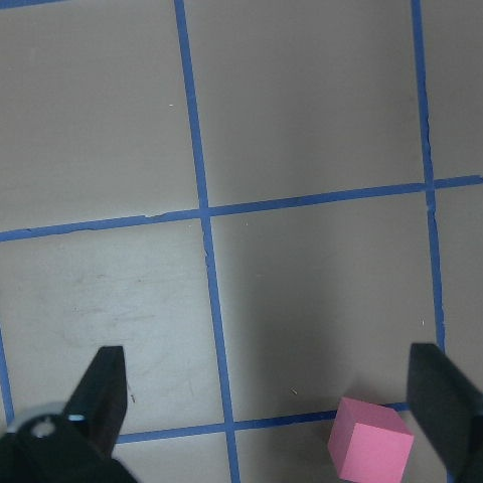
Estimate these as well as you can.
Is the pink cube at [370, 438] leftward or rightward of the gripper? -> I'm going with right.
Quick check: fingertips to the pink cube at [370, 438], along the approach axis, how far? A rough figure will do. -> Still 0.26 metres.
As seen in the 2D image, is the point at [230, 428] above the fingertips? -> No.
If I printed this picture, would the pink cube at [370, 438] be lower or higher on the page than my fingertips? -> In the picture, the pink cube at [370, 438] appears lower than the fingertips.
